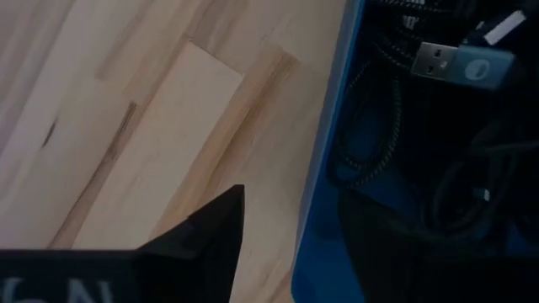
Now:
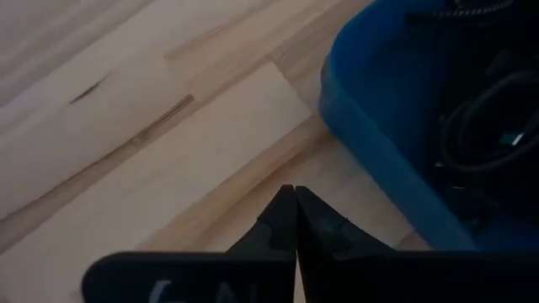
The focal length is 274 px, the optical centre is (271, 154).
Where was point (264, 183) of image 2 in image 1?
[226, 155]
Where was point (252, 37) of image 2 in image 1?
[161, 26]
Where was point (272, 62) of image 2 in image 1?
[188, 41]
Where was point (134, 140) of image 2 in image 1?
[105, 159]
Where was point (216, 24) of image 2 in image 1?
[125, 27]
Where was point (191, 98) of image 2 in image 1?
[134, 105]
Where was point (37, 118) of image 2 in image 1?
[24, 170]
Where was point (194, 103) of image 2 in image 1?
[138, 108]
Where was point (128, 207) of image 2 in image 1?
[126, 214]
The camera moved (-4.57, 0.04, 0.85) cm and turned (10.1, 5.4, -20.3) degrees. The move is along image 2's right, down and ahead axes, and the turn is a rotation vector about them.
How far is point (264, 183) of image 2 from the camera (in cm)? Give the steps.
Match in image 1: (226, 155)
Lens distortion: small
With the camera's turn undone = (226, 155) rotated by (-10.1, -5.4, 20.3) degrees = (193, 182)
Disparity in x = 193 - 264 = -71 px
Pixels from centre = 193 - 271 = -78 px
Depth = (focal length * move right - pixels from centre * move ahead) / disparity = (274 * (-4.57) - (-78) * 0.85) / (-71) = (-1252.18 - (-66.3)) / (-71) = -1185.88 / (-71) = 16.7 cm
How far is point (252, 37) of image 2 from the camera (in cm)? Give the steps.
Match in image 1: (161, 26)
Lens distortion: small
With the camera's turn undone = (161, 26) rotated by (-10.1, -5.4, 20.3) degrees = (182, 44)
Disparity in x = 182 - 252 = -70 px
Pixels from centre = 182 - 271 = -89 px
Depth = (focal length * move right - pixels from centre * move ahead) / disparity = (274 * (-4.57) - (-89) * 0.85) / (-70) = (-1252.18 - (-75.65)) / (-70) = -1176.53 / (-70) = 16.8 cm
